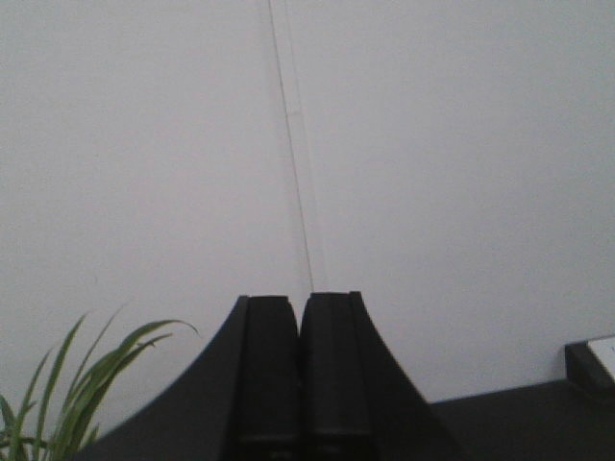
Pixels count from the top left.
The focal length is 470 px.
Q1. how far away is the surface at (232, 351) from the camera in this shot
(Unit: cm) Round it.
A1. 9

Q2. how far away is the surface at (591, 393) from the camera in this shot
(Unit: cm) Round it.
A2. 81

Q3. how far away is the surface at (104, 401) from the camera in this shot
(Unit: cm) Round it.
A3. 81

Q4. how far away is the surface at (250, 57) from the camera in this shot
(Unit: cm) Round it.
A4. 77

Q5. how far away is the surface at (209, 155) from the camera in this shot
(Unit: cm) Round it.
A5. 78

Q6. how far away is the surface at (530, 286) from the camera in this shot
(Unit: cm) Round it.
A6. 87

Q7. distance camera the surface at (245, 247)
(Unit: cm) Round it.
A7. 80

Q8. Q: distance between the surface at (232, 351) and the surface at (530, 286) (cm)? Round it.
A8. 90

